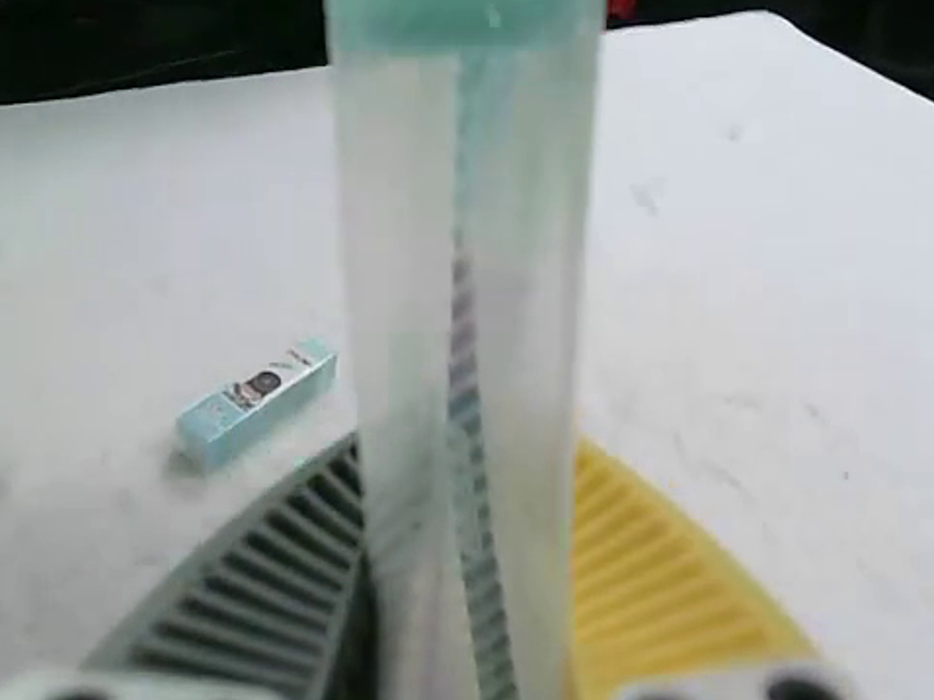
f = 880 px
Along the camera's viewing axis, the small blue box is 30 cm out.
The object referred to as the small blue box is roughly 6 cm long.
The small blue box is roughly 2 cm across.
